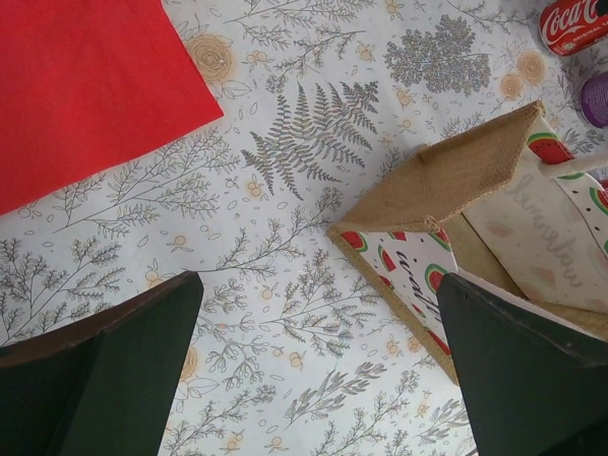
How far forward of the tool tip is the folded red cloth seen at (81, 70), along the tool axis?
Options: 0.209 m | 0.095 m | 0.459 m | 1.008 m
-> 0.209 m
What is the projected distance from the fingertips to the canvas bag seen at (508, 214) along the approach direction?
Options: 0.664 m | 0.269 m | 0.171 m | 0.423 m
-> 0.171 m
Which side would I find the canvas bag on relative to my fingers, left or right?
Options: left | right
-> right
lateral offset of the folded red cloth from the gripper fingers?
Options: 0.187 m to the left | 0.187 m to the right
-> 0.187 m to the left
